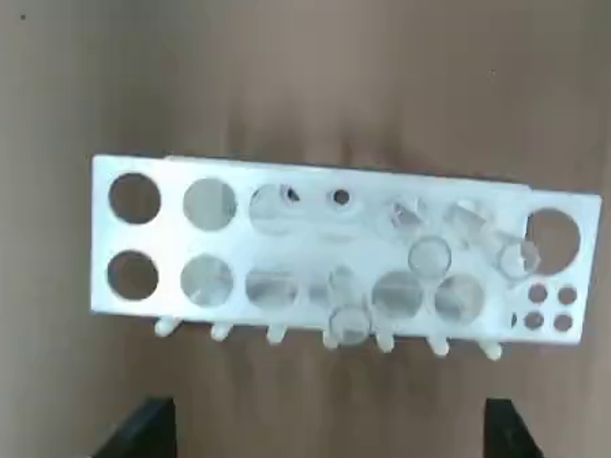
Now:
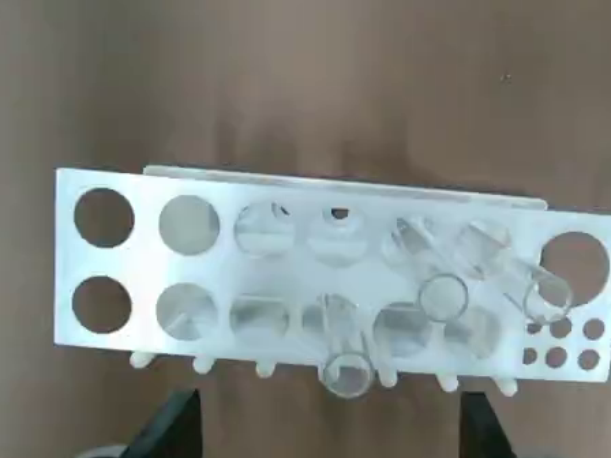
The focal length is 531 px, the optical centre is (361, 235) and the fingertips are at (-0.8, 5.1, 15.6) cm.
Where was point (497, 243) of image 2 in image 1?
[481, 219]
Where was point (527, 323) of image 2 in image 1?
[508, 289]
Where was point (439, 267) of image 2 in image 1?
[427, 234]
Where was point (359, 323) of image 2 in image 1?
[359, 287]
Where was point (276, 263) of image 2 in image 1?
[285, 238]
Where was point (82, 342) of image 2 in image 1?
[115, 309]
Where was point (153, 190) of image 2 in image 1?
[178, 174]
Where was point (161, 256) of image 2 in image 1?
[185, 232]
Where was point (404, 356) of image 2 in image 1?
[399, 319]
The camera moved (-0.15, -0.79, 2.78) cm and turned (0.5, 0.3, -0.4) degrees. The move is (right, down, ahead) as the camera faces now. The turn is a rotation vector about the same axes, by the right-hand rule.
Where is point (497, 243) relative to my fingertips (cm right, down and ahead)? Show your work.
In image 1: (481, 219)
Lens distortion: small
Corrected for the turn = (481, 219) rotated by (-0.5, -0.3, 0.4) degrees = (478, 224)
Disparity in x = 478 - 497 = -19 px
Pixels from centre = 478 - 361 = 117 px
Depth = (focal length × move right - pixels from centre × move ahead) / disparity = (531 × (-0.15) - 117 × 2.78) / (-19) = (-79.65 - 325.26) / (-19) = -404.91 / (-19) = 21.3 cm
Right of the camera = (x - centre x) × depth / focal length = (497 - 361) × 21.3 / 531 = 5.5 cm
Down from the camera = (y - centre y) × depth / focal length = (243 - 235) × 21.3 / 531 = 0.3 cm
From the fingertips = (right, down, depth) - fingertips = (5.5, 0.3, 21.3) - (-0.8, 5.1, 15.6) = (6.3, -4.8, 5.7) cm
Is that point where the fingertips would close? no
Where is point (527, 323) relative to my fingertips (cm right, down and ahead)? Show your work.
In image 1: (508, 289)
Lens distortion: small
Corrected for the turn = (508, 289) rotated by (-0.5, -0.3, 0.4) degrees = (505, 295)
Disparity in y = 295 - 323 = -28 px
Pixels from centre = 295 - 235 = 60 px
Depth = (focal length × move down - pixels from centre × move ahead) / disparity = (531 × (-0.79) - 60 × 2.78) / (-28) = (-419.49 - 166.8) / (-28) = -586.29 / (-28) = 20.9 cm
Right of the camera = (x - centre x) × depth / focal length = (527 - 361) × 20.9 / 531 = 6.5 cm
Down from the camera = (y - centre y) × depth / focal length = (323 - 235) × 20.9 / 531 = 3.5 cm
From the fingertips = (right, down, depth) - fingertips = (6.5, 3.5, 20.9) - (-0.8, 5.1, 15.6) = (7.3, -1.6, 5.3) cm
Is that point where the fingertips would close? no
